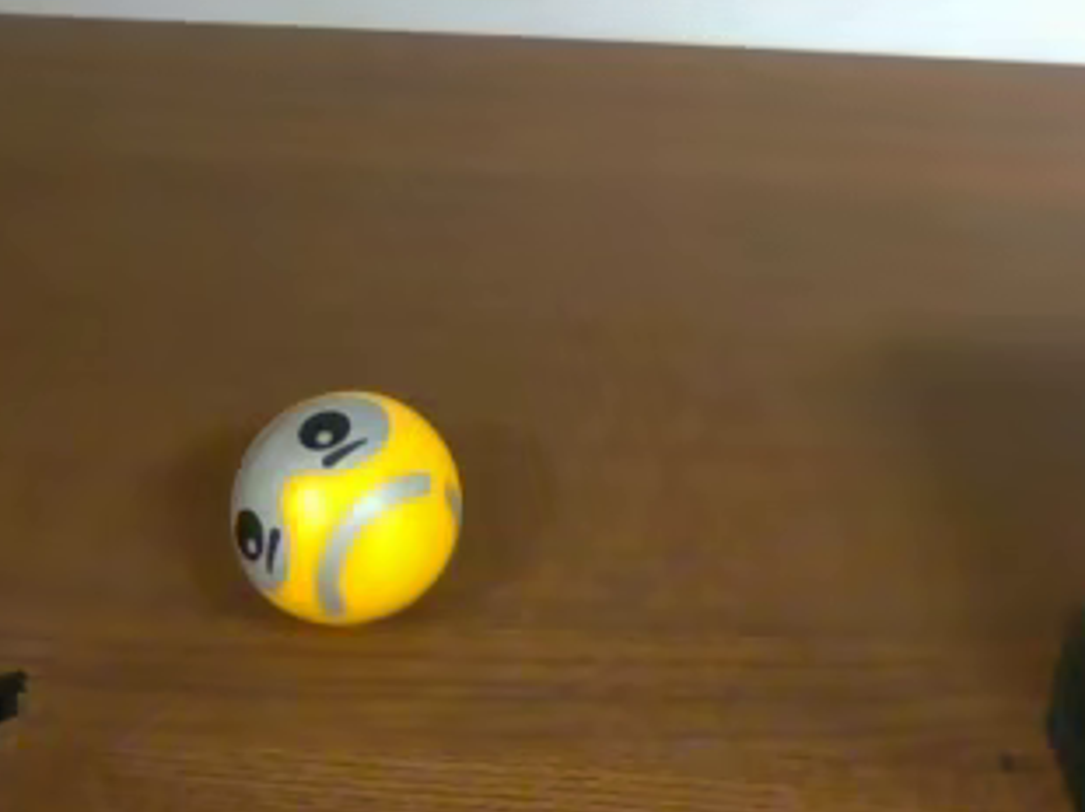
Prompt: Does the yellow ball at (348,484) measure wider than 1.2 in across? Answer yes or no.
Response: yes

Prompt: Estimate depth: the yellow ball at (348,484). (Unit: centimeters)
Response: approximately 26.8 cm

